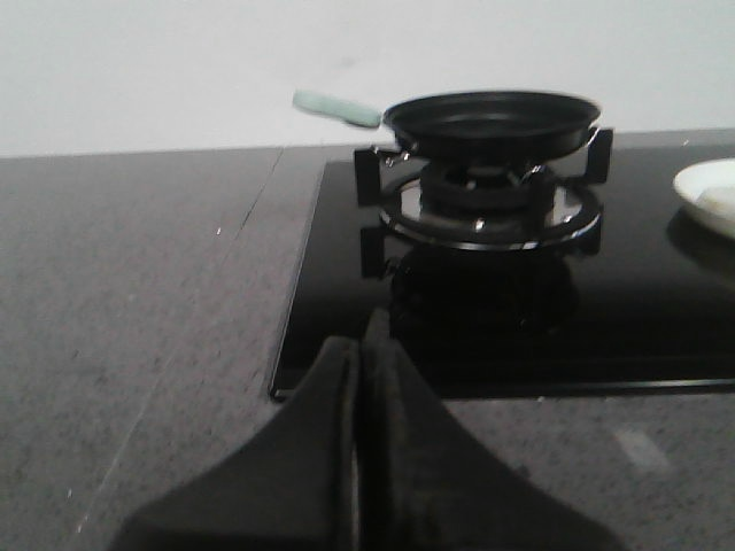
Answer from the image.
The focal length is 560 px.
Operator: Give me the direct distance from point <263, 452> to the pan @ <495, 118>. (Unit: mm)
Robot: 480 mm.
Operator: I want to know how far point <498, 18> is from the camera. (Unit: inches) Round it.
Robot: 26 in.
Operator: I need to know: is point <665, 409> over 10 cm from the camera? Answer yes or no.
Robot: Yes.
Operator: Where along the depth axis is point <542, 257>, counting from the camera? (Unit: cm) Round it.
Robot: 39 cm.
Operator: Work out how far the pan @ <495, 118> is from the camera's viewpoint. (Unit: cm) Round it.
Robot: 51 cm.
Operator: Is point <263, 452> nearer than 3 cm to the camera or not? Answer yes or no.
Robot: No.
